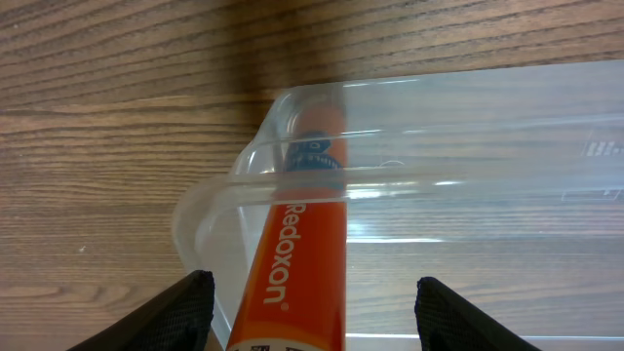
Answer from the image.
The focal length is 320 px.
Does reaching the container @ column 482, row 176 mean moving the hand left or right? Looks like right.
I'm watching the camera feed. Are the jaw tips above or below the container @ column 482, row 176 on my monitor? The jaw tips appear below the container @ column 482, row 176 in the photo.
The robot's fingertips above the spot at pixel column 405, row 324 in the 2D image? Yes.
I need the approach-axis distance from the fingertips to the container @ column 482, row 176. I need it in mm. About 96 mm along the axis.
